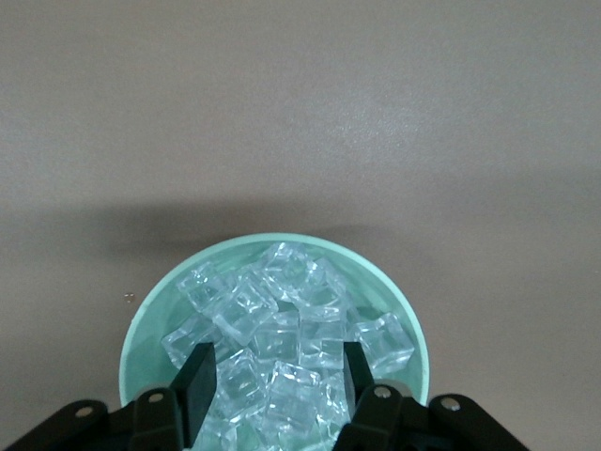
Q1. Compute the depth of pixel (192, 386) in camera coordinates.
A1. 4.9 inches

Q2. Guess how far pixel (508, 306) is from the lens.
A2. 8.4 inches

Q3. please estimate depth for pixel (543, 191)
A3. 8.1 inches

